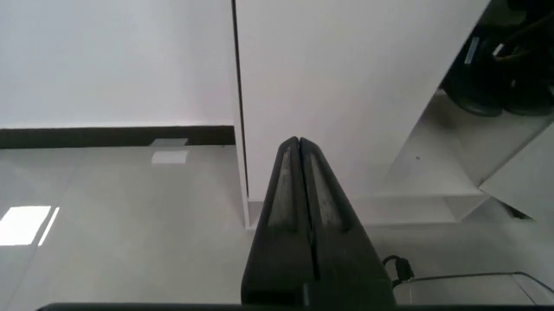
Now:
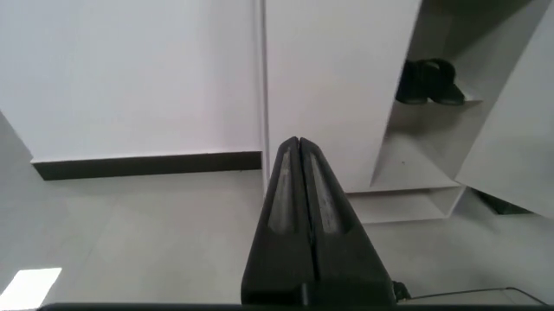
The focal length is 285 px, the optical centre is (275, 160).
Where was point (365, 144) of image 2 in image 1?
[379, 148]
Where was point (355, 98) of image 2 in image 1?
[376, 93]
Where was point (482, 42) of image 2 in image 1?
out of view
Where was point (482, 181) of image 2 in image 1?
[510, 194]
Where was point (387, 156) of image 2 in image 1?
[400, 150]
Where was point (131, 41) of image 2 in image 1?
out of view
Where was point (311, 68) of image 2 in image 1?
[320, 52]
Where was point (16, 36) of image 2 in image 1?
out of view
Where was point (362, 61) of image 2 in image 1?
[393, 46]
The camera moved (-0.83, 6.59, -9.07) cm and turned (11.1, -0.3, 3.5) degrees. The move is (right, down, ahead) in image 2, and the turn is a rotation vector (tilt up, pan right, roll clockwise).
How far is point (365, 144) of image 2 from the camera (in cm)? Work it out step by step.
In image 1: (379, 148)
Lens distortion: small
Corrected for the turn = (379, 148) rotated by (-11.1, 0.3, -3.5) degrees = (382, 197)
Shift in y = 197 - 144 = 53 px
Pixels from centre = 197 - 160 = 37 px
Depth = (focal length * move down - pixels from centre * move ahead) / shift = (285 * 6.59 - 37 * (-9.07)) / 53 = (1878.15 - (-335.59)) / 53 = 2213.74 / 53 = 41.8 cm
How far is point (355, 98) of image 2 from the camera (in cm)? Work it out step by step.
In image 1: (376, 93)
Lens distortion: small
Corrected for the turn = (376, 93) rotated by (-11.1, 0.3, -3.5) degrees = (372, 143)
Shift in y = 143 - 98 = 45 px
Pixels from centre = 143 - 160 = -17 px
Depth = (focal length * move down - pixels from centre * move ahead) / shift = (285 * 6.59 - (-17) * (-9.07)) / 45 = (1878.15 - 154.19) / 45 = 1723.96 / 45 = 38.3 cm
